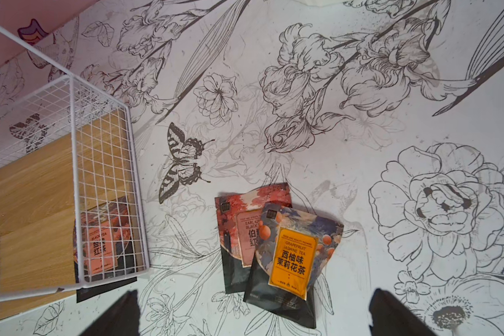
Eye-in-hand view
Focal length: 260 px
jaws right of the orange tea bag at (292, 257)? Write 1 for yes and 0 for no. 0
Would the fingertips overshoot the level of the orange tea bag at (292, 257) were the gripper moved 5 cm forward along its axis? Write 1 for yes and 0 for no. 0
